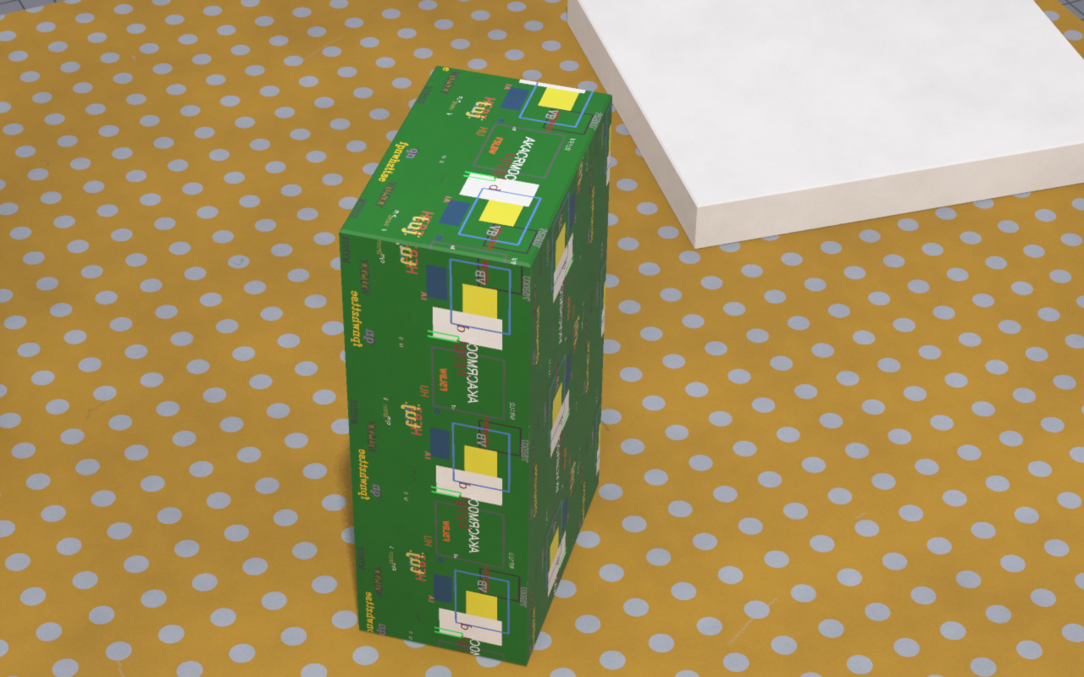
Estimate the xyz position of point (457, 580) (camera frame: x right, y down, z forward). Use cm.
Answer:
(-2.8, 8.0, 80.6)

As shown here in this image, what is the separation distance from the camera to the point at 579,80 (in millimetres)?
1100

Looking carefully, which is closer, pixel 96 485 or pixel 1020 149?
pixel 96 485

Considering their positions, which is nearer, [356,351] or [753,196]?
[356,351]

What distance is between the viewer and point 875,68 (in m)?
1.069

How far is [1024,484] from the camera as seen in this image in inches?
35.27

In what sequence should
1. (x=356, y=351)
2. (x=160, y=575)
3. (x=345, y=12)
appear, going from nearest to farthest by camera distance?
(x=356, y=351)
(x=160, y=575)
(x=345, y=12)

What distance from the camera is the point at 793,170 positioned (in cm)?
100.9

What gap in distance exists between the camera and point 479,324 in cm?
73.4

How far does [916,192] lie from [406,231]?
13.87 inches

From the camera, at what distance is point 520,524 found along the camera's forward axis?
78.2 cm

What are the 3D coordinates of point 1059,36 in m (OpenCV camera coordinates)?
(0.230, -0.134, 1.091)

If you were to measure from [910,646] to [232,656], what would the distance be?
230 millimetres

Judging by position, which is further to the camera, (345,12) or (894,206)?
(345,12)

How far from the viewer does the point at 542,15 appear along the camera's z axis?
114.2 cm

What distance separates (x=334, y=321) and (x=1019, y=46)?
1.112 ft

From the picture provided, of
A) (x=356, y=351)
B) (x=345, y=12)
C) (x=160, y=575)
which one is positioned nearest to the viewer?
(x=356, y=351)

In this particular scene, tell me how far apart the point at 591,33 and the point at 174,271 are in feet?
0.757

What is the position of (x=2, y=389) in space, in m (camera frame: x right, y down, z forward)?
(-0.205, 0.019, 0.931)

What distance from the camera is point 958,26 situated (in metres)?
1.096

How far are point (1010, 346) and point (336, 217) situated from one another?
0.280 meters

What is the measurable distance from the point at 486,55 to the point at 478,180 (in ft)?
1.236

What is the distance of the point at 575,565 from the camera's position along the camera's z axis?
86.1cm
